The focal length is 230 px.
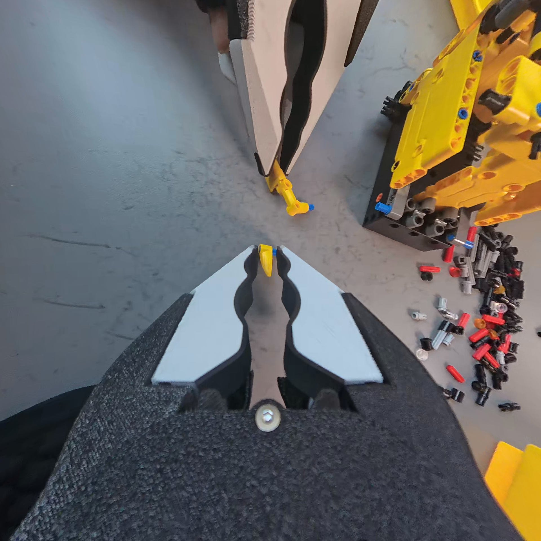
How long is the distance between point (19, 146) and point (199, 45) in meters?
0.131

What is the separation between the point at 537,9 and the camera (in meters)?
0.091

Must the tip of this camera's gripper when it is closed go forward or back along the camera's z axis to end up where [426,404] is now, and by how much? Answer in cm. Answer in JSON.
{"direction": "back", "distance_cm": 9.5}

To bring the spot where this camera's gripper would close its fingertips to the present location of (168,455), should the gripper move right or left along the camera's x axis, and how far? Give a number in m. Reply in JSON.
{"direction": "left", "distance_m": 0.021}

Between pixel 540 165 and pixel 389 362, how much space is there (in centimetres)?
11.2

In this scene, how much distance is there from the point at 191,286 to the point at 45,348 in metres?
0.088

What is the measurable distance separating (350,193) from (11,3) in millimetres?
244

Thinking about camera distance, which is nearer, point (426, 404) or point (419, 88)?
point (426, 404)

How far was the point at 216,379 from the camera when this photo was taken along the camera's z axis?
0.065 m

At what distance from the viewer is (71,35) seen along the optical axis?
0.469 ft

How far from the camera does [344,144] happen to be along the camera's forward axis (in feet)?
0.573

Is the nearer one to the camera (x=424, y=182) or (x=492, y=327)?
(x=424, y=182)

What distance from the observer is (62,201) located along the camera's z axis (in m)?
0.137

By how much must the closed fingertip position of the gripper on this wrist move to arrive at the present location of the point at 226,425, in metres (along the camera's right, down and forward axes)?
(-0.010, 0.049, -0.102)

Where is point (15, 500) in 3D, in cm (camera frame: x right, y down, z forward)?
(-12.2, 11.0, 10.8)

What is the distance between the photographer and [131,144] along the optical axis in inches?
5.77

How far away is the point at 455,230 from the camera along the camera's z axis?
151mm

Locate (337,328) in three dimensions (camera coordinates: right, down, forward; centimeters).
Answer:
(2.3, 2.0, 7.9)

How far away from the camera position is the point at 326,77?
12.5 centimetres

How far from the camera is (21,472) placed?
4.31 inches

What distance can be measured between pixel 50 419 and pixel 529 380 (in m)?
0.342

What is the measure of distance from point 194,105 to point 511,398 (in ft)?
1.104

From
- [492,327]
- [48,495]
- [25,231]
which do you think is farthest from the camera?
[492,327]

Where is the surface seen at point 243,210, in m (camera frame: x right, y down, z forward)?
(-0.019, -0.042, 0.158)

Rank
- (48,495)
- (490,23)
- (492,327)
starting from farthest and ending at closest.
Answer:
(492,327), (490,23), (48,495)

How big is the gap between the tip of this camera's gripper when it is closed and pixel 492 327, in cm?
19.6

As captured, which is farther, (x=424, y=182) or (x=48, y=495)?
(x=424, y=182)
